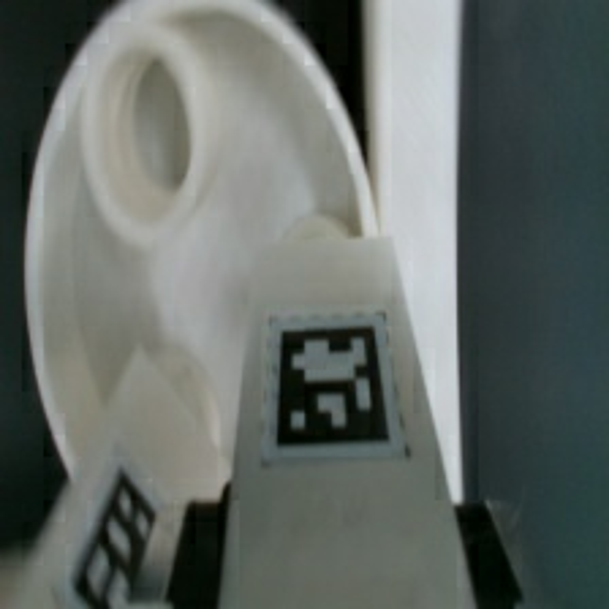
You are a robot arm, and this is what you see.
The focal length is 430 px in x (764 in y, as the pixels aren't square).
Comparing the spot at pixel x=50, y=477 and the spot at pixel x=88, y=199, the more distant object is the spot at pixel x=50, y=477.
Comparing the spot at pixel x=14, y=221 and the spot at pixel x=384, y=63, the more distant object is the spot at pixel x=14, y=221.
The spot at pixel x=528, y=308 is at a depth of 0.152 m.
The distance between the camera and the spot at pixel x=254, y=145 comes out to 0.137 m.
